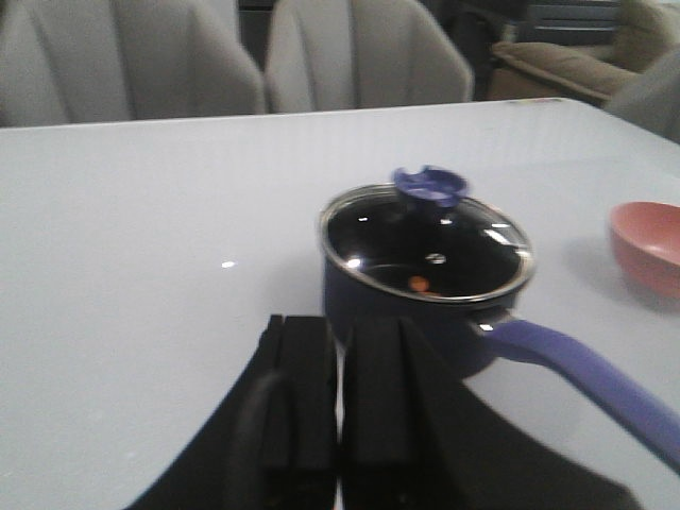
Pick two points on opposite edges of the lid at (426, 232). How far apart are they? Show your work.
Physical size ≈ 17.1 cm
Edges: (324, 211), (531, 255)
Size in the image = √((531 - 324)² + (255 - 211)²) = 212 px
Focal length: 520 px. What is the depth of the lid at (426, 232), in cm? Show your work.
Distance from the camera = focal length · physical size / size in the image = 520 · 17.1 / 212 = 41.9 cm
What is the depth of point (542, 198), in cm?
71.0
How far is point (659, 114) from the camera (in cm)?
104.9
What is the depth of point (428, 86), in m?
1.212
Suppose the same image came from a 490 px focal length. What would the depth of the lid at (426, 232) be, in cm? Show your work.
Distance from the camera = focal length · physical size / size in the image = 490 · 17.1 / 212 = 39.5 cm
